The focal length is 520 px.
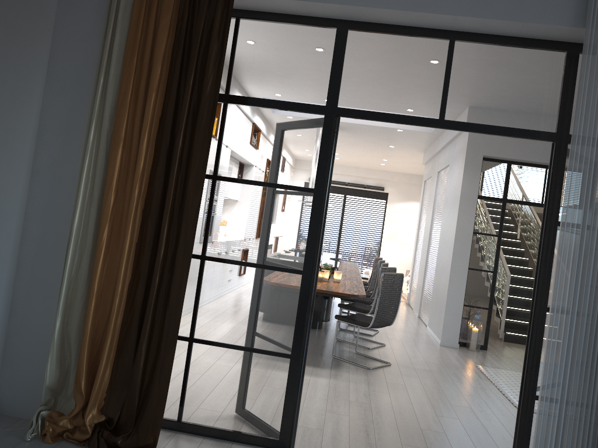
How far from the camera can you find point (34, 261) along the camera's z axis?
10.4 ft

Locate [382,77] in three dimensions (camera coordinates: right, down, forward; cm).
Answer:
(52, -83, 321)

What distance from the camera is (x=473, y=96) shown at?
3.16 meters

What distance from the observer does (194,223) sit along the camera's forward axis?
288 centimetres

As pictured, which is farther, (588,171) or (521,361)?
(521,361)

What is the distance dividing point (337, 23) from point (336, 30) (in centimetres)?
5

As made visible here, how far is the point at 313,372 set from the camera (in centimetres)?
498

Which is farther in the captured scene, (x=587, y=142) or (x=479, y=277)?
(x=479, y=277)

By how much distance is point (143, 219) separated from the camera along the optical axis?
119 inches

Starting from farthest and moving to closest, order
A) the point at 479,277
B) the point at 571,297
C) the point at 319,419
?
the point at 479,277 > the point at 319,419 > the point at 571,297

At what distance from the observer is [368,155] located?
13.0m

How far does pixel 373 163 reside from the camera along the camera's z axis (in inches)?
562

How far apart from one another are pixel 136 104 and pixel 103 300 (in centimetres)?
117

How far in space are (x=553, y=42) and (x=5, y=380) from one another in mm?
3891

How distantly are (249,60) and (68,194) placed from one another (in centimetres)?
139

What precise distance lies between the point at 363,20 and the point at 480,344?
5548 millimetres

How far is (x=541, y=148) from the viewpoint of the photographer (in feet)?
23.4

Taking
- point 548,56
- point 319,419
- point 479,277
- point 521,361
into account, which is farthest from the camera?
point 479,277

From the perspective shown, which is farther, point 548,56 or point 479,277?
point 479,277

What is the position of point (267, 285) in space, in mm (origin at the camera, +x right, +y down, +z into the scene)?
(-199, 469, 3233)

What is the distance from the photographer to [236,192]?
3.28 m

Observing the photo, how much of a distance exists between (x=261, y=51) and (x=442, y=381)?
3.82 m

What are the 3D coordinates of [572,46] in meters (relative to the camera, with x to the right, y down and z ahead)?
(1.64, -0.98, 3.10)
